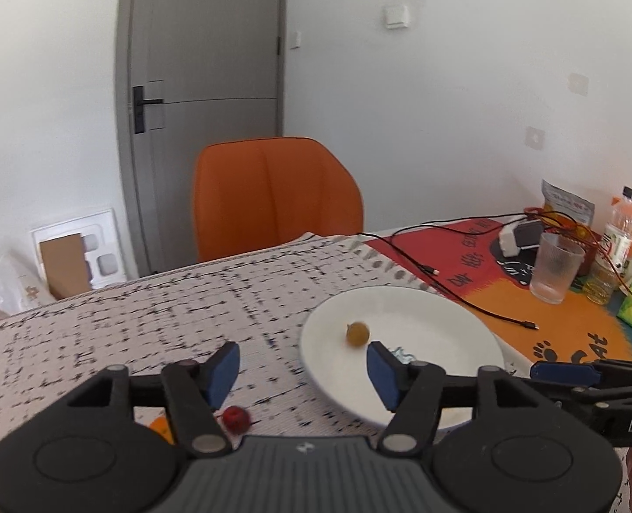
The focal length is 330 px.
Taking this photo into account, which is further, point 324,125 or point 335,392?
point 324,125

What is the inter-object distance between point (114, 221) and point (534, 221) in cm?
166.7

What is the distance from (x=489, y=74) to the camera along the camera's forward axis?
715mm

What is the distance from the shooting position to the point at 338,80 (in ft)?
4.129

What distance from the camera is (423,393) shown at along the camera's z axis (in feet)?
0.260

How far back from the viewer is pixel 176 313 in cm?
37.4

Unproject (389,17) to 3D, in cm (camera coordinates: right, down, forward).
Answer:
(26.8, -85.1, 90.7)

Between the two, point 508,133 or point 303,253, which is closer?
point 303,253

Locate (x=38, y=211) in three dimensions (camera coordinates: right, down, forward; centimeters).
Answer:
(-134.0, -24.2, 114.1)

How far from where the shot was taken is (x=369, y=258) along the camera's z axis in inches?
20.73

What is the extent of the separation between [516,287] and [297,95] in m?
1.436

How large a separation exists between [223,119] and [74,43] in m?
0.912

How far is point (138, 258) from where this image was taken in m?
1.533

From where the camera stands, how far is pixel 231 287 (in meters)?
0.432

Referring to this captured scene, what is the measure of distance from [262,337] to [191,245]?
4.825 ft

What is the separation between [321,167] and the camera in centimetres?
87.3

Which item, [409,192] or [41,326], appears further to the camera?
[409,192]

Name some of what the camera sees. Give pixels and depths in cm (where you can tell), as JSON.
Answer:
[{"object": "bottle", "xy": [621, 224]}, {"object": "green pack", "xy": [630, 311]}, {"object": "red fruit", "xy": [235, 419], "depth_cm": 23.3}, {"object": "glass", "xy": [556, 268]}, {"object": "small round brown fruit", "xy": [357, 333], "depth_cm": 32.9}, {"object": "orange fruit", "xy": [162, 427]}]
